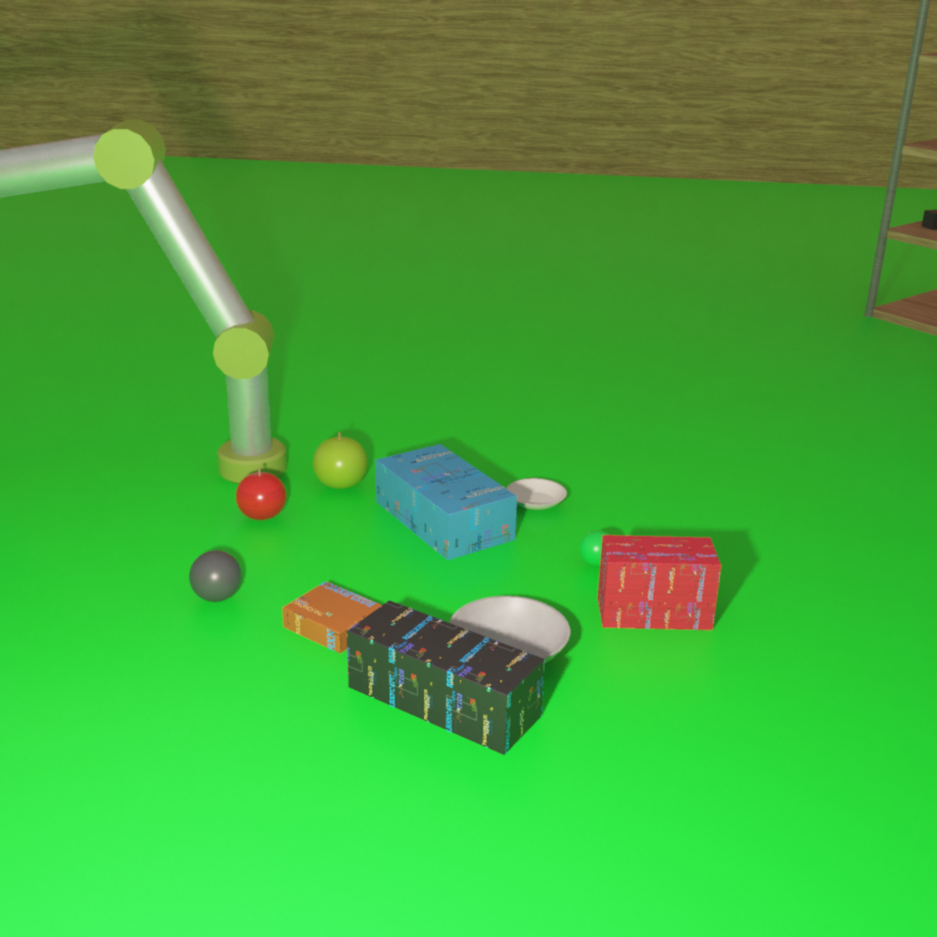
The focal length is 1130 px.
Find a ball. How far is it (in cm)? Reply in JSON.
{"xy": [215, 575], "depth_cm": 121.1}
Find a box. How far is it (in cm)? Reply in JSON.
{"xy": [446, 500], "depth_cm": 134.2}
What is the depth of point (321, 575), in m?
1.30
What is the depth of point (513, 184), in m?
3.35
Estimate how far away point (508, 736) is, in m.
1.02
